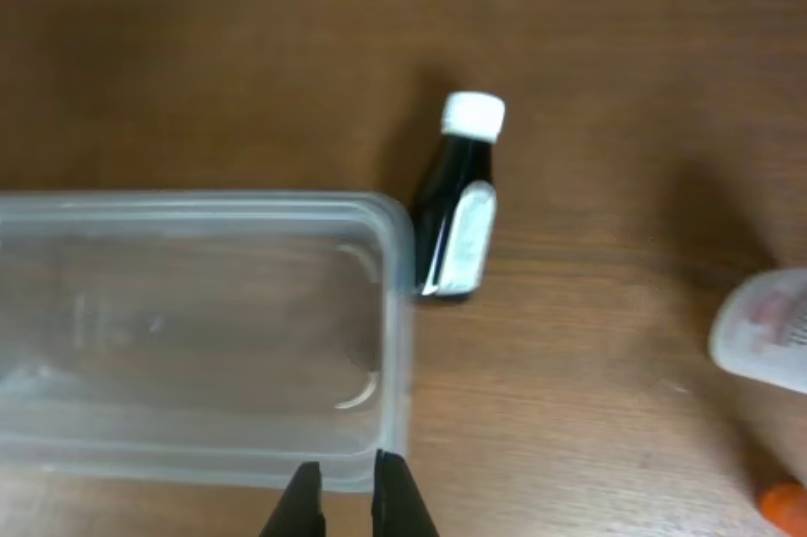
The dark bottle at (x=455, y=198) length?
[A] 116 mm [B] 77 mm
A
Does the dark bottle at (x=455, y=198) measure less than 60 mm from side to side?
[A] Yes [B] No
A
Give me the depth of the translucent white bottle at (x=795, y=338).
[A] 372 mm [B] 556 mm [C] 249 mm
C
